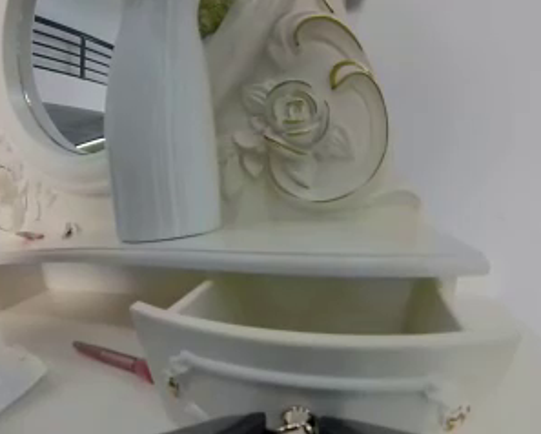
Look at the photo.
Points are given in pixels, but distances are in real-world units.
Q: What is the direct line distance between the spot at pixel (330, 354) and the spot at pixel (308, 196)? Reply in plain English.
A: Looks like 19.1 centimetres.
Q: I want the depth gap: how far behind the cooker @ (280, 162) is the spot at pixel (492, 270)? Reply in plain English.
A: I can't spot any cooker.
